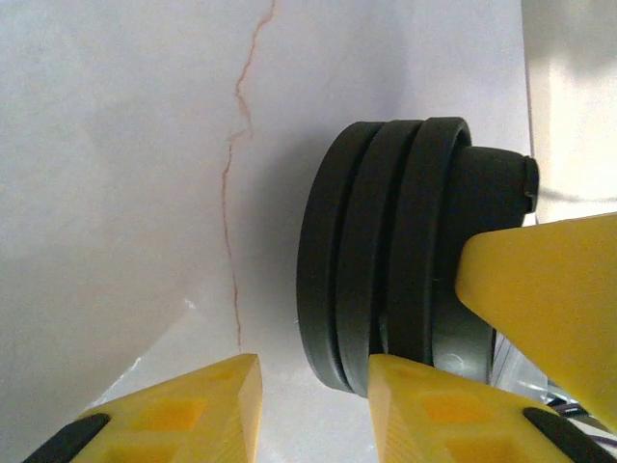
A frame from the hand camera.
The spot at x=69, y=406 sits 8.6 cm from the camera.
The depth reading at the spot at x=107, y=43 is 8.2 cm.
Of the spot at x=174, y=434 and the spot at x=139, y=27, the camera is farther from the spot at x=139, y=27.
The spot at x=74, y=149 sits 8.0 cm from the camera.
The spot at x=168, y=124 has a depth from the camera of 9.4 cm.
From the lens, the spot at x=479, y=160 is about 9.7 cm away.
